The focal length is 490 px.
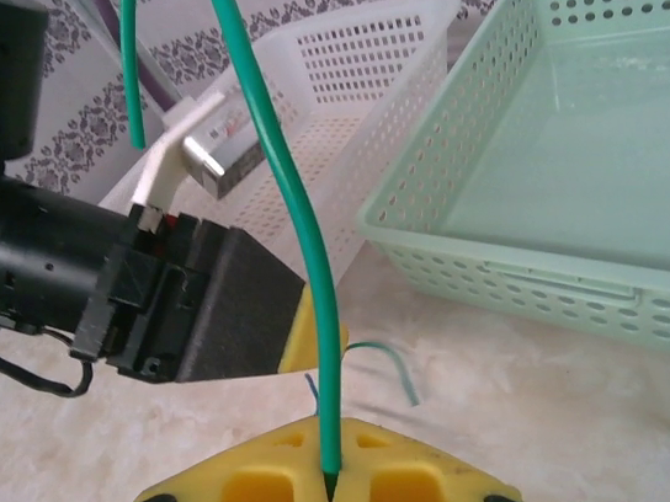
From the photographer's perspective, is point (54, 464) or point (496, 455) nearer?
point (496, 455)

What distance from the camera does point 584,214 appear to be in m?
0.337

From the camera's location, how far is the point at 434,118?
1.172 feet

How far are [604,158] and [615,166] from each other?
1.2cm

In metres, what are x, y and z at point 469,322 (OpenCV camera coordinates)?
(0.090, 0.048, 0.324)

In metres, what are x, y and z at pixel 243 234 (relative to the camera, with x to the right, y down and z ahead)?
(-0.034, -0.006, 0.178)

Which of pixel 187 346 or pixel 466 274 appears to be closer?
pixel 187 346

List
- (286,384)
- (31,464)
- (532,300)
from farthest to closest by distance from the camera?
(31,464), (286,384), (532,300)

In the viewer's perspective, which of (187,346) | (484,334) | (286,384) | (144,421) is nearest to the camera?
(187,346)

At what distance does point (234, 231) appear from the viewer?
17.8 cm

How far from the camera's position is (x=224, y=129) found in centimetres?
21.5

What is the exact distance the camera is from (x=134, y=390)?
0.429 meters

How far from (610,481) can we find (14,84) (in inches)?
12.19

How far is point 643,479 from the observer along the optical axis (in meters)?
0.228

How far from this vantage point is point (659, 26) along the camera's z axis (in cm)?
41.6

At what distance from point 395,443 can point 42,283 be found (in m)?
0.161

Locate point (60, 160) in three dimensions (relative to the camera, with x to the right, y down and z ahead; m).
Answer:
(-0.419, -0.138, 0.733)

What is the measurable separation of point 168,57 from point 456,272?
68.1 centimetres

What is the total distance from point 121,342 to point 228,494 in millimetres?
118

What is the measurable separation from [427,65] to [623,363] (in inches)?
10.31

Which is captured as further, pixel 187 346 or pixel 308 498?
pixel 187 346

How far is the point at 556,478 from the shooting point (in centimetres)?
24.4

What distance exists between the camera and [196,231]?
0.586ft
